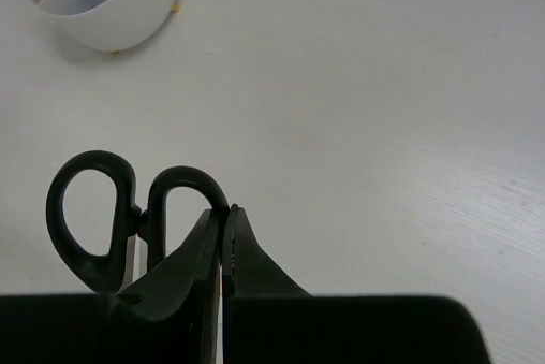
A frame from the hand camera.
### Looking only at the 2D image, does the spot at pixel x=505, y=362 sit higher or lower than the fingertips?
The spot at pixel x=505, y=362 is lower in the 2D image.

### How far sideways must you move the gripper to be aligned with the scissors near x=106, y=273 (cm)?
For the scissors near x=106, y=273: 4.5cm to the left.

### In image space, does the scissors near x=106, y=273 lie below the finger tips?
Yes.

